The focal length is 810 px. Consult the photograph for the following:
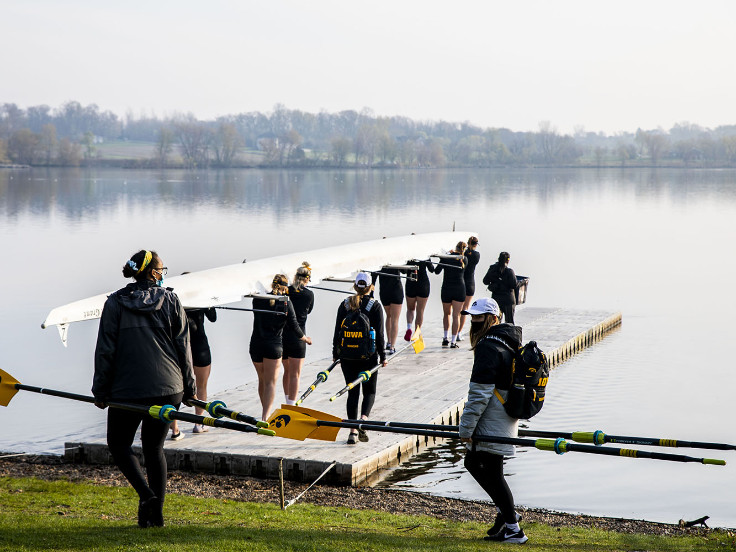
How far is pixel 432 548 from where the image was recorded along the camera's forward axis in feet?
19.7

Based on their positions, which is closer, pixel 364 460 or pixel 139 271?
pixel 139 271

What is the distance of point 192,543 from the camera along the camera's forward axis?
5634 millimetres

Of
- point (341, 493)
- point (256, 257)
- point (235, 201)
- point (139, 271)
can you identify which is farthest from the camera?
point (235, 201)

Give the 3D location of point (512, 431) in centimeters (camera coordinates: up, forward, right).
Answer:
(-117, 614, 108)

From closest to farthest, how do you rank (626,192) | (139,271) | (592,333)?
(139,271), (592,333), (626,192)

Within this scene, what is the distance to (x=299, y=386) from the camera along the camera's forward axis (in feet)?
41.1

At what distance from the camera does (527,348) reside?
5.97 metres

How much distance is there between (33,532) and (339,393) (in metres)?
3.76

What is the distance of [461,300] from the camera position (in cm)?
1470

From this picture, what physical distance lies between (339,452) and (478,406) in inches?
143

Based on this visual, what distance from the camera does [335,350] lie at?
29.8 feet

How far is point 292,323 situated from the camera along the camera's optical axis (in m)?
9.45

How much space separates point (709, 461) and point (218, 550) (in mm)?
3337

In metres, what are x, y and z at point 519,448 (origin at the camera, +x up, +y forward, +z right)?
(-2.40, 11.37, 2.12)

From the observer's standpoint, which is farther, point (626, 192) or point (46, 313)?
point (626, 192)

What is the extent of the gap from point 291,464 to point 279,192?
218ft

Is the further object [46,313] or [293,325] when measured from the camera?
[46,313]

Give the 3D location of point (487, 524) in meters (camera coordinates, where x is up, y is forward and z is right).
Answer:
(-2.31, 7.57, 1.11)

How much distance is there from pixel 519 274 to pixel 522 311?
10.0 meters

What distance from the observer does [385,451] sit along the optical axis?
9599 mm

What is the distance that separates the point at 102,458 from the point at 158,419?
14.3 ft

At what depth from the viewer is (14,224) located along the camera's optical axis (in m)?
42.9
